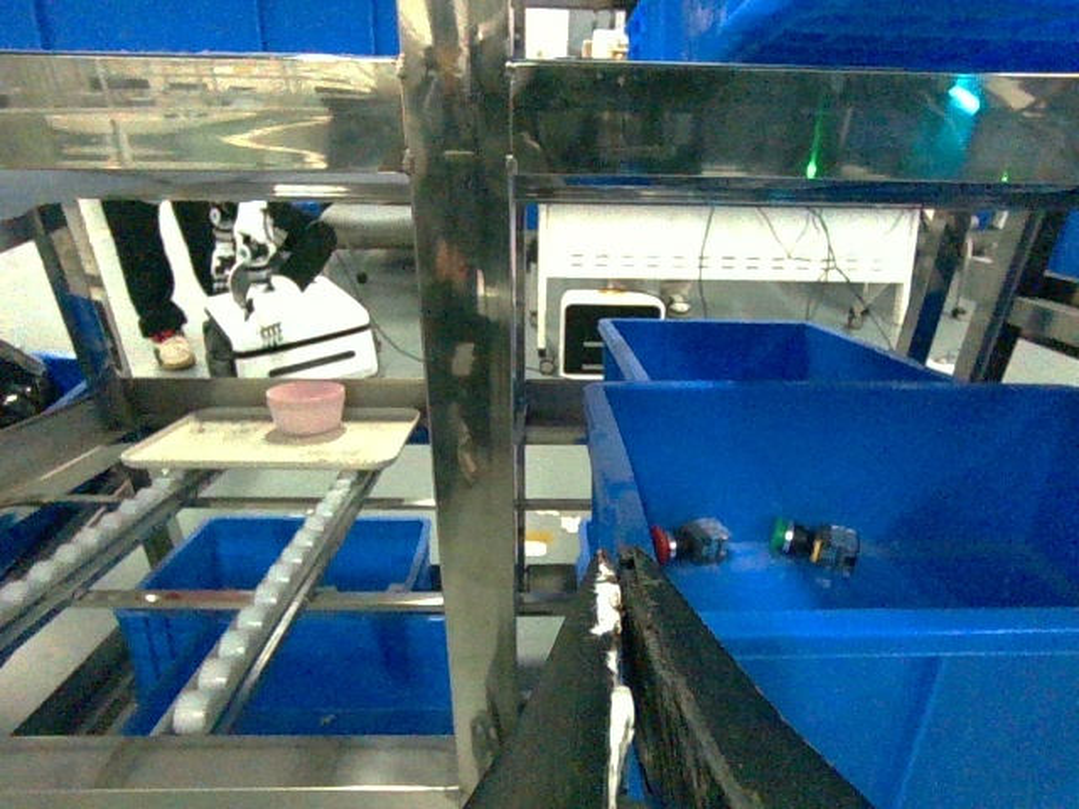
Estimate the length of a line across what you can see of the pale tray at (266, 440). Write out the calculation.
True size ≈ 36.1 cm
Endpoints: (145, 440), (405, 440)
Size in pixels = 405 - 145 = 260 px
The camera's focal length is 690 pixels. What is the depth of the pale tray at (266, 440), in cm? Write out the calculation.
Depth = focal length × true size / size in pixels = 690 × 36.1 / 260 = 95.8 cm
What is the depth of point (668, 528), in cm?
68.4
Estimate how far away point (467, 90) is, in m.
0.230
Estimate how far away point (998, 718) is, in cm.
34.4
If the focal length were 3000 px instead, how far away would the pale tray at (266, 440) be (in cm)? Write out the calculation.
Depth = focal length × true size / size in pixels = 3000 × 36.1 / 260 = 416.5 cm
